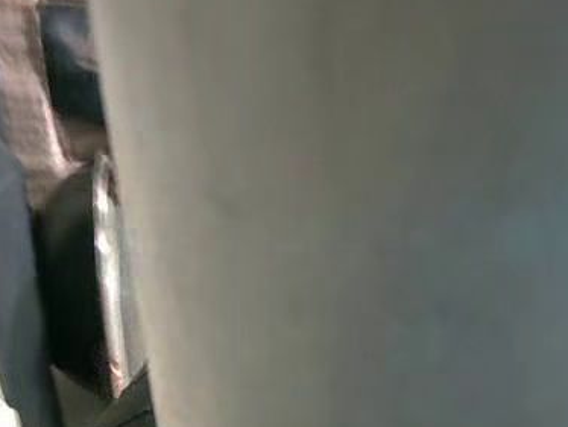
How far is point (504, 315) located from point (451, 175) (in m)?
0.010

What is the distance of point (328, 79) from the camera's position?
0.037 m

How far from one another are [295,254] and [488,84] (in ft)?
0.051

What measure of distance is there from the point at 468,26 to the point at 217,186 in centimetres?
1.8

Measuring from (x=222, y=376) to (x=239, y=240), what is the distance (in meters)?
0.011

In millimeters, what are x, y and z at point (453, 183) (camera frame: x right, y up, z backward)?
(10, 2, -37)

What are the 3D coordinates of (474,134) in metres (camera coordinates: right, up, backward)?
(0.011, 0.005, -0.036)

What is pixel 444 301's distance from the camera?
0.040 metres

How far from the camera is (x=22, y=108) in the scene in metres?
0.963

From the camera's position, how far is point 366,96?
3.6cm

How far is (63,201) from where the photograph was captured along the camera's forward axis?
81.9cm

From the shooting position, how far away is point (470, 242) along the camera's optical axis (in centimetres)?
3.8

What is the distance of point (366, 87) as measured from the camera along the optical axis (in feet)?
0.119

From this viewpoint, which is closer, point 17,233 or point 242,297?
point 242,297

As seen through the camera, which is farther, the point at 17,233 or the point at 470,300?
the point at 17,233

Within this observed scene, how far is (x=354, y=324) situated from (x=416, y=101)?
15 mm

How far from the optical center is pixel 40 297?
74.4 centimetres

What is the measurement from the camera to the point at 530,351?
0.040 meters

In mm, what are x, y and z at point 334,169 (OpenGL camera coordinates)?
(3, 3, -38)
